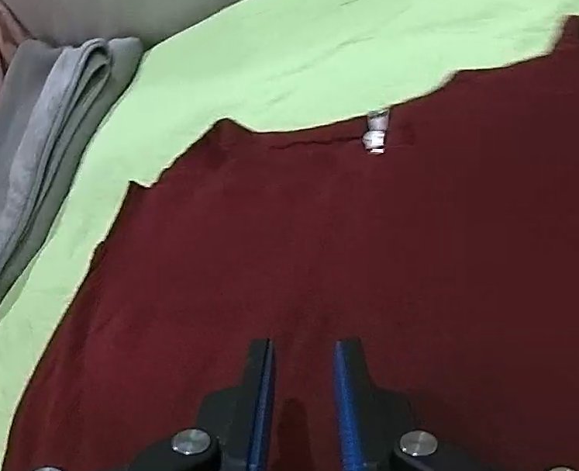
[request] how far away is the surface at (52,125) from the camera in this shot
Use centimetres.
[reply] 47.4 cm
[request] What's the camera's distance to the surface at (263,139)? Use centimetres.
[reply] 28.1 cm
[request] In terms of depth, which comes first from the camera: the surface at (368,50) or the surface at (160,313)?
[reply] the surface at (160,313)
[request] Which is nearer in depth, the surface at (113,192) or the surface at (129,273)?
[reply] the surface at (129,273)
[request] How far away does the surface at (125,319) sit from the point where this was shot? Use centimetres.
[reply] 23.9 cm
[request] Report the point-to-point distance between the surface at (129,273) and the surface at (125,319). Use centimetres.
[reply] 3.5 cm
